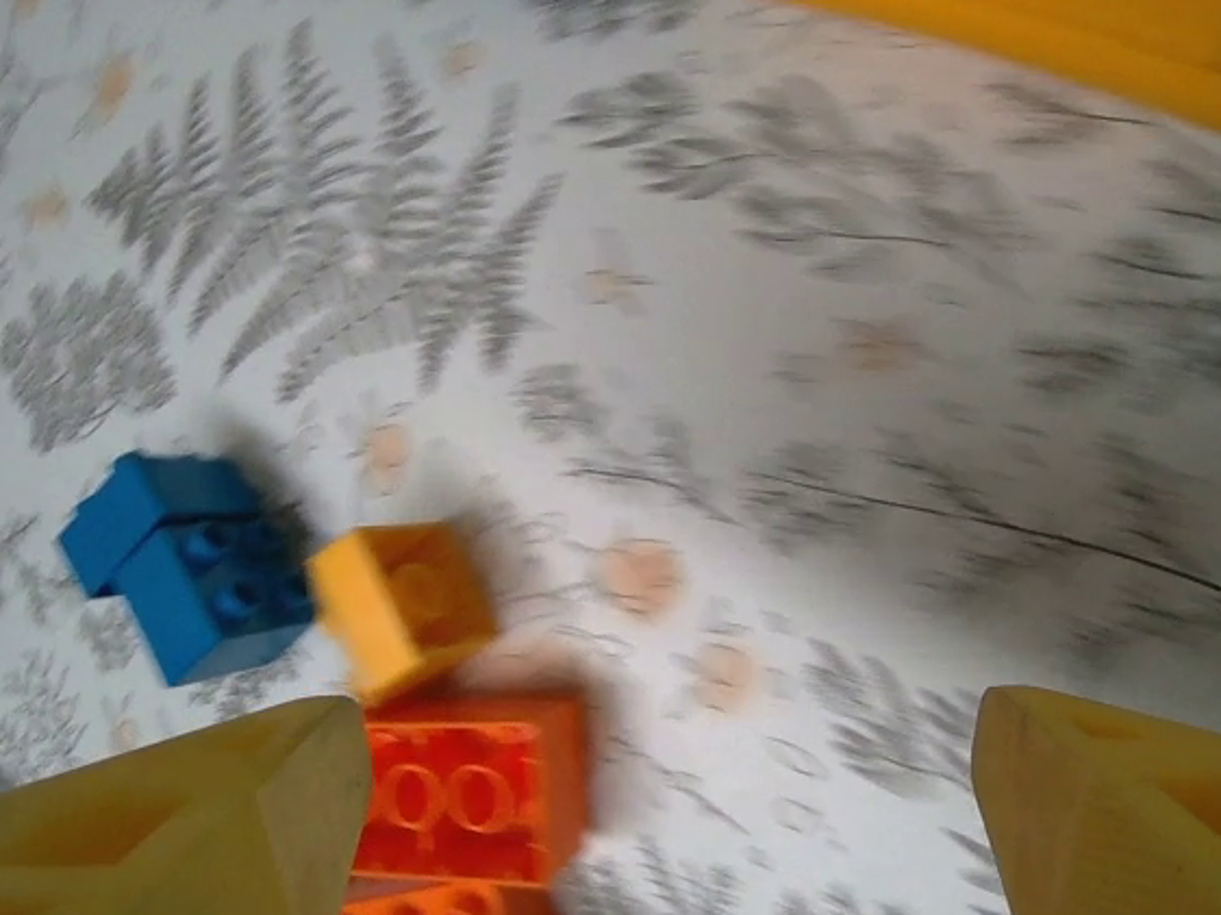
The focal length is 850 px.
object width the two-stud blue brick at [172, 533] ... 4 cm
the two-stud blue brick at [172, 533] longest visible dimension ... 6 cm
spatial distance the two-stud blue brick at [172, 533] to the yellow-orange lego at [400, 592] ... 6 cm
